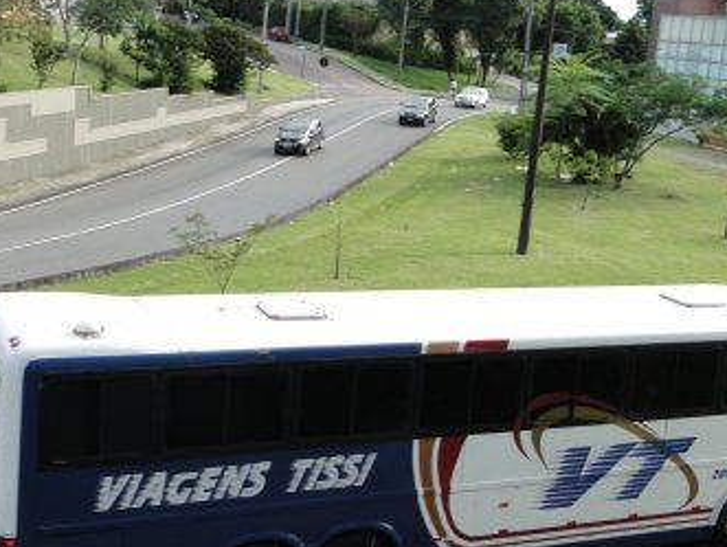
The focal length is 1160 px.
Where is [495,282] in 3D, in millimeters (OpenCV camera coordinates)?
(3033, 205, 27053)

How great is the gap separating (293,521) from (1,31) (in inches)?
1247

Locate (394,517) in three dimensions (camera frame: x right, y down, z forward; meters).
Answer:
(0.30, 2.39, 11.38)

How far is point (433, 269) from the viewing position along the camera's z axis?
28086 millimetres

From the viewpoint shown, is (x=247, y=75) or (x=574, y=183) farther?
(x=247, y=75)

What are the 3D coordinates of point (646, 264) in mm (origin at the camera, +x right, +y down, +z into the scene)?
(7706, -236, 32119)

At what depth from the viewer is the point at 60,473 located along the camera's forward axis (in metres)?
9.70

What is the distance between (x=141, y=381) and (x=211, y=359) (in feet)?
2.18

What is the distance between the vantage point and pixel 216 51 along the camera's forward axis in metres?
58.7

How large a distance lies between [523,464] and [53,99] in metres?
32.4

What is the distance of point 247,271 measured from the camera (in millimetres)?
26202

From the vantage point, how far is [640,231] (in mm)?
38562

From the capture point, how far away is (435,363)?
443 inches

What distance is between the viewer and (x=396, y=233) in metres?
33.6

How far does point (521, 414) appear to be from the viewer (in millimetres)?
11772

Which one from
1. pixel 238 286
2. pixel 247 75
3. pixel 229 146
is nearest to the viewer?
pixel 238 286

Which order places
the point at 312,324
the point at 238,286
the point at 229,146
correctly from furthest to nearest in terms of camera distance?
1. the point at 229,146
2. the point at 238,286
3. the point at 312,324

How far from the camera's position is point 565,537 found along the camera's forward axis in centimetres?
1239

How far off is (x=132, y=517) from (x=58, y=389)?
137 centimetres

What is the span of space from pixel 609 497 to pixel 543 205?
98.3ft

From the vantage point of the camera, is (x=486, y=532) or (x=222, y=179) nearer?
(x=486, y=532)

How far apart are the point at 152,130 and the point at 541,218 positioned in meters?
18.4

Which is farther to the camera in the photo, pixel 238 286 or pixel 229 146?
pixel 229 146
